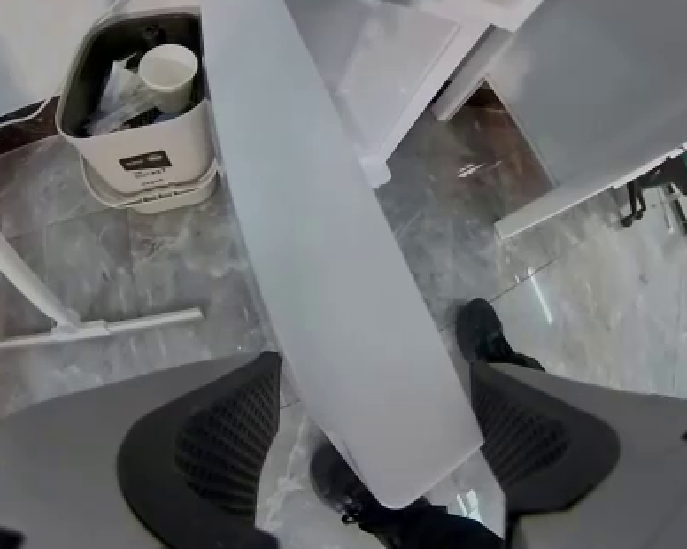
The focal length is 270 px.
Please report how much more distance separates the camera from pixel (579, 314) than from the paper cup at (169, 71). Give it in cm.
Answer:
The gap is 42.5 cm.
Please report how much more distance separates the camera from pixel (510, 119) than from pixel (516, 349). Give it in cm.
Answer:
The gap is 28.0 cm.
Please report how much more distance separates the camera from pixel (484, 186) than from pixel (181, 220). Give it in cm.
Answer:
The gap is 24.0 cm.
